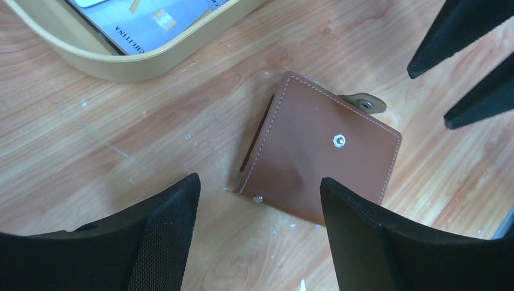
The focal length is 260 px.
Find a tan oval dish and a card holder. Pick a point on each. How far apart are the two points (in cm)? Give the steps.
Tan oval dish: at (48, 15), depth: about 13.6 cm
Card holder: at (320, 139), depth: about 16.8 cm
Gap across the image: about 16.2 cm
Depth gap = 16.8 - 13.6 = 3.2 cm
Distance = sqrt(gap across the image^2 + depth gap^2) = sqrt(16.2^2 + 3.2^2) = 16.5 cm
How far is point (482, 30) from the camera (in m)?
0.133
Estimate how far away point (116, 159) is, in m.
0.144
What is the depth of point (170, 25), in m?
0.143
